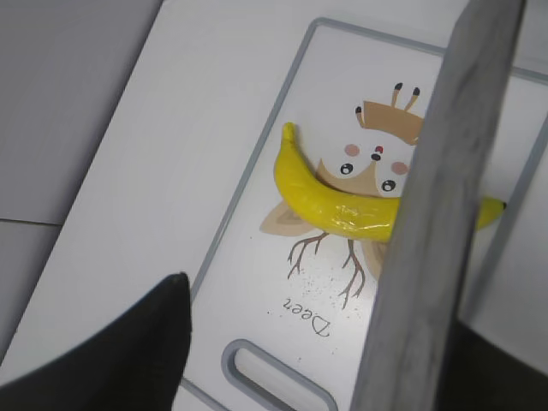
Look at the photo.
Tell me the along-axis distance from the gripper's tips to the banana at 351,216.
19.8 centimetres

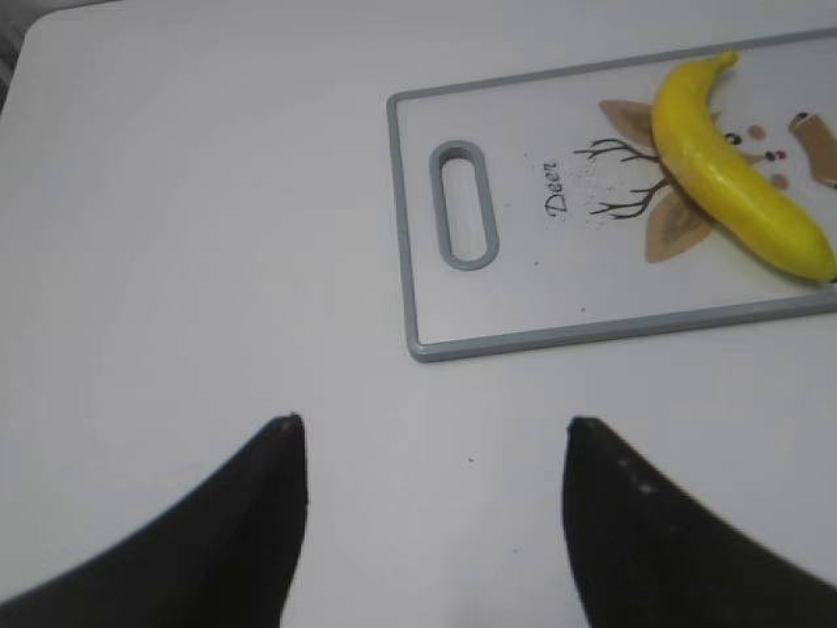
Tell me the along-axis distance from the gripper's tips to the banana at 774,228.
27.0 centimetres

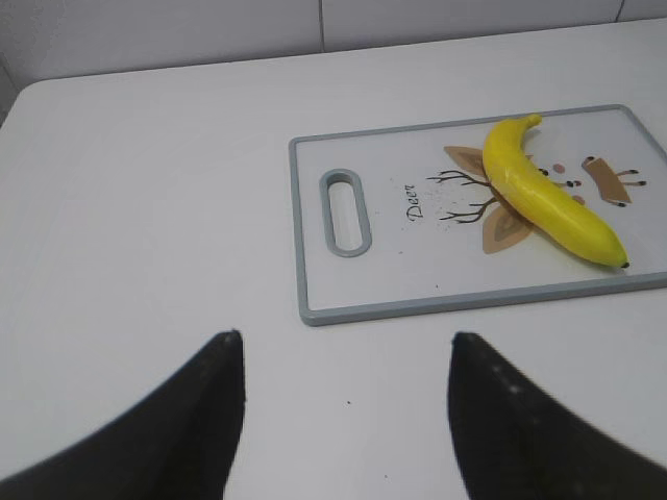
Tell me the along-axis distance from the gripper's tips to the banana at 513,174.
33.6 centimetres

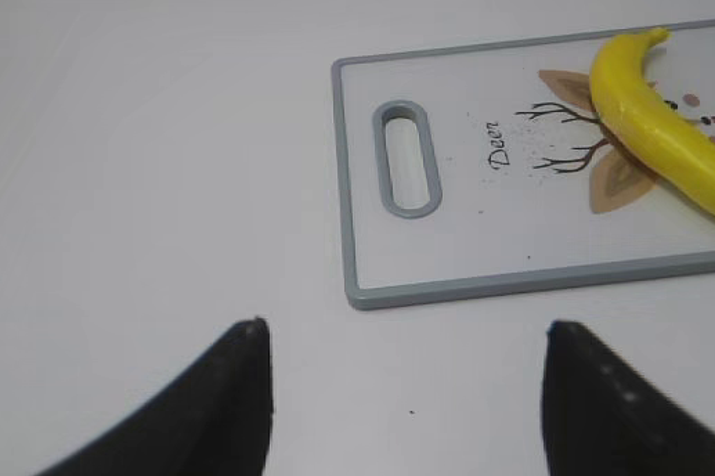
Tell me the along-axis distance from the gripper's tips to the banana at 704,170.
28.4 centimetres

